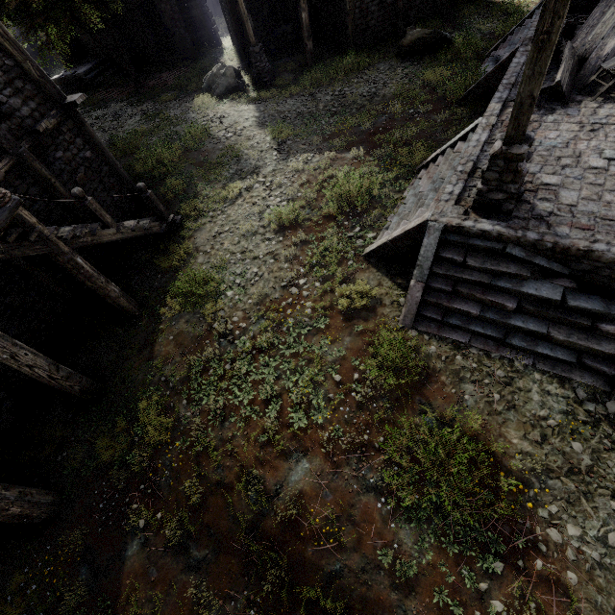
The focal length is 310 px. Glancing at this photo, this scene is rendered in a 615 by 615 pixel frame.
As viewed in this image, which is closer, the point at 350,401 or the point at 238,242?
the point at 350,401

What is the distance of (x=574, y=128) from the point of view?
6.89 m

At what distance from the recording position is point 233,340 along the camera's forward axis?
763cm

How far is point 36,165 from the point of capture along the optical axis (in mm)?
8344

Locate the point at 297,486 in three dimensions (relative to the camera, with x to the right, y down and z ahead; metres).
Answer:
(-0.18, 3.22, 5.52)

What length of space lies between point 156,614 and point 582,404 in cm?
808

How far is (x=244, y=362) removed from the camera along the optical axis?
282 inches

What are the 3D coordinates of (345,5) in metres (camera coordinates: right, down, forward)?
(1.84, -14.62, 14.88)

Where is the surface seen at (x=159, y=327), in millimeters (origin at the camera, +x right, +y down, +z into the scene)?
(-4089, 543, 8469)

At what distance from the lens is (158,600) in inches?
210

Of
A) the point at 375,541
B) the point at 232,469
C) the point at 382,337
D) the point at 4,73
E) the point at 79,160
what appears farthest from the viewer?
the point at 79,160

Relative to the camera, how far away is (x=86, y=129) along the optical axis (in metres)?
9.85

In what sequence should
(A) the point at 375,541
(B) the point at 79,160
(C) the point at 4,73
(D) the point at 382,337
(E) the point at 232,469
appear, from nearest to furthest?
(A) the point at 375,541 < (E) the point at 232,469 < (D) the point at 382,337 < (C) the point at 4,73 < (B) the point at 79,160

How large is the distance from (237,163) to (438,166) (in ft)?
25.6

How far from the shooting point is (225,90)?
53.0ft

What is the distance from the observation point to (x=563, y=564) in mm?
4238

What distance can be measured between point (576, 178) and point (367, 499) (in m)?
7.24

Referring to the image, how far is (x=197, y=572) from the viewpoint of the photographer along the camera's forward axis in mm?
5469

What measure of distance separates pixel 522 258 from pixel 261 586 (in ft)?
24.0

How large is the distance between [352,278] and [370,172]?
4489 millimetres

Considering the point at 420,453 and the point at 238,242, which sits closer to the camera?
the point at 420,453

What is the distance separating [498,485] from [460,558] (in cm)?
121

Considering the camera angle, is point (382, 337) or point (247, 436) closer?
point (247, 436)
